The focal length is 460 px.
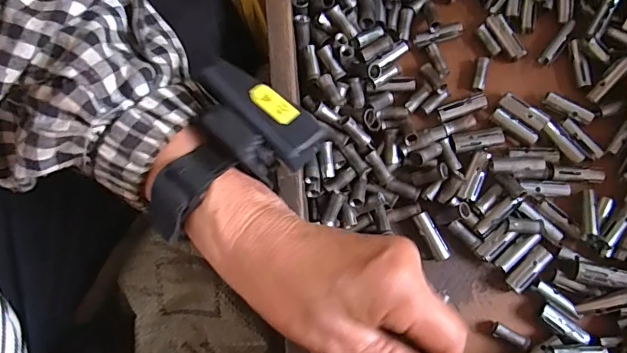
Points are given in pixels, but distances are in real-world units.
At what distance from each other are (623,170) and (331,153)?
0.21m

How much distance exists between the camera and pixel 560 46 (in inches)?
13.08

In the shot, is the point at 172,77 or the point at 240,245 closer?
the point at 240,245

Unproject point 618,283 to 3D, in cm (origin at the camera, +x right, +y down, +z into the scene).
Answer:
(20.6, 7.2, 29.6)

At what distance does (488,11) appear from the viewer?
339 mm

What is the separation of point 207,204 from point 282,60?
11.7cm

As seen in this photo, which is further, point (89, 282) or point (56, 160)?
point (89, 282)

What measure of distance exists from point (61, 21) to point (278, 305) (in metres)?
0.18

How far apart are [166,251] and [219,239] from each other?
5.23 inches

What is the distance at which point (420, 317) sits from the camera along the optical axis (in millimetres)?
201

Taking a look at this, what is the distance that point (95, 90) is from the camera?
0.23 meters

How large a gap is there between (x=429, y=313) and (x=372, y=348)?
0.03 meters

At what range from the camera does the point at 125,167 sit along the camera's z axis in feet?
0.78

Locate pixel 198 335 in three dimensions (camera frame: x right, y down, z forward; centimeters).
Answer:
(-8.3, 11.6, 34.1)

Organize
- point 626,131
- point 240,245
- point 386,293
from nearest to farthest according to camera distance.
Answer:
point 386,293
point 240,245
point 626,131

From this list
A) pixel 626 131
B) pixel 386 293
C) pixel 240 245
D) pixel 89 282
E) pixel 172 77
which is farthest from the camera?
pixel 89 282

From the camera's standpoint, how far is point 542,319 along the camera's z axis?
31.5 centimetres

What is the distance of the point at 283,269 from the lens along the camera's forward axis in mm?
216

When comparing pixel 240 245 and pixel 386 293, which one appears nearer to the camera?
pixel 386 293

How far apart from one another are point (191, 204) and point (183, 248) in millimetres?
126

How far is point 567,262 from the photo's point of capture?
31.7 cm

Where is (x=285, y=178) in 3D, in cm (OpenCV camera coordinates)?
(-1.7, 0.1, 29.3)

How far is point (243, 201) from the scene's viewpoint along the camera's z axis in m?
0.24
